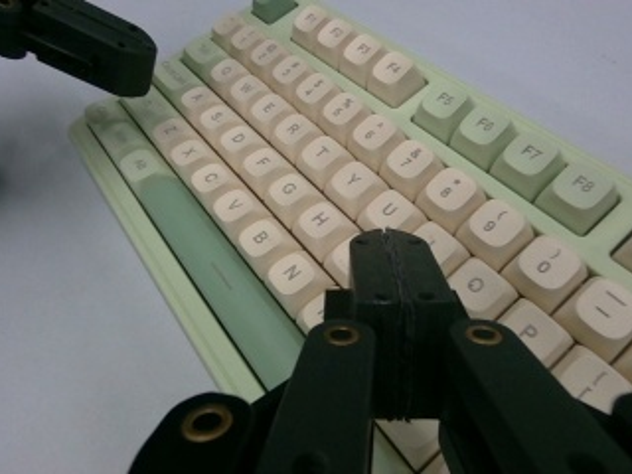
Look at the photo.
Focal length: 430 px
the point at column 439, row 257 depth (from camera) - 0.13 m.
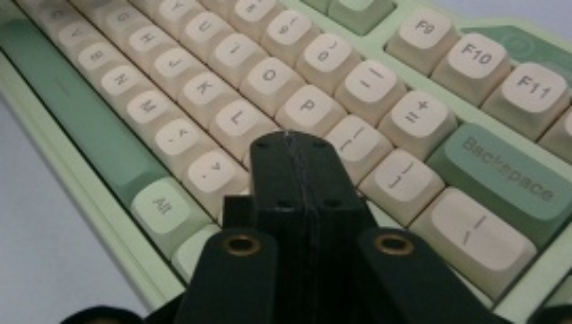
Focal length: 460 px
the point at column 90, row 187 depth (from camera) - 0.15 m.
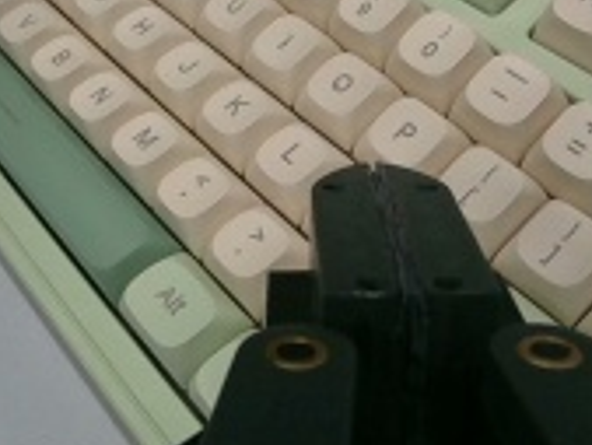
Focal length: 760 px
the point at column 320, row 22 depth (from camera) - 0.18 m.
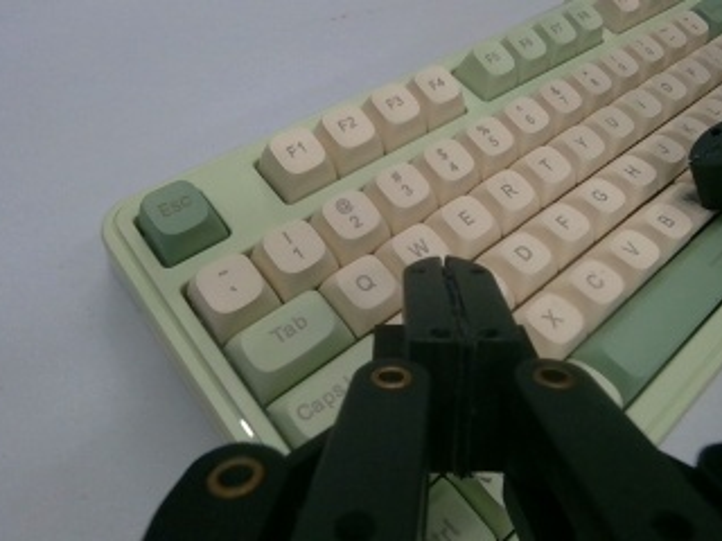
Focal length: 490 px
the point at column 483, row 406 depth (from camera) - 0.07 m.
